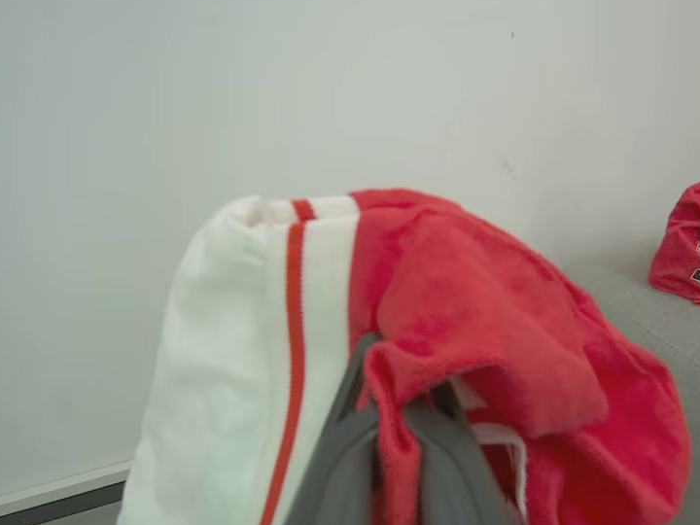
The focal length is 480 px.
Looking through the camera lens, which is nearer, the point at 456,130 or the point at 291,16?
the point at 291,16

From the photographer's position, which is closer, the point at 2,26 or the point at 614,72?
the point at 2,26

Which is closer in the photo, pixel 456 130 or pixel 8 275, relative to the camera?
pixel 8 275

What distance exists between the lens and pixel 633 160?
770 millimetres

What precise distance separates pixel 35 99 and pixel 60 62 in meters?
0.042

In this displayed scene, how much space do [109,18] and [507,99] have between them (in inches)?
18.23

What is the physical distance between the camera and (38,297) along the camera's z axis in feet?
1.776

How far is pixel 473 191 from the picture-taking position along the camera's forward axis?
2.244ft

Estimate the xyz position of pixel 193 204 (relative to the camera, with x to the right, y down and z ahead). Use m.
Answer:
(-0.175, -0.064, 0.558)

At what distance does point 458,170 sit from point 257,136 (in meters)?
0.276

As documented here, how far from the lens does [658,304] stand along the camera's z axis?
1.735 feet

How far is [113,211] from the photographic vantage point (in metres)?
0.531

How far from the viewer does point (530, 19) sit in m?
0.603

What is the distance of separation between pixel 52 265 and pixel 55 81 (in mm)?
190

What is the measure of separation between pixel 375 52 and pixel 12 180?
0.398 m

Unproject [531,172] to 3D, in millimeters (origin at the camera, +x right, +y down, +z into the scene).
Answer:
(272, -134, 707)

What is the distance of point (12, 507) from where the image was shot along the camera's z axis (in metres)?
0.629

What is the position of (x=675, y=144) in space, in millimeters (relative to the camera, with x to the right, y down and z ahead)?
(557, -204, 788)

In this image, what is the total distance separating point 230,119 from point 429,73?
24.1 centimetres

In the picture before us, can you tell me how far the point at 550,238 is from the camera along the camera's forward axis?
78.0 centimetres

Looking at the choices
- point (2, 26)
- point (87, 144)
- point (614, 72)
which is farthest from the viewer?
point (614, 72)

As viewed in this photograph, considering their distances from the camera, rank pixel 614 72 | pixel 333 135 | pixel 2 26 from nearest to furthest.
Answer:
pixel 2 26
pixel 333 135
pixel 614 72

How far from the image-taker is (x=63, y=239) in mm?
526
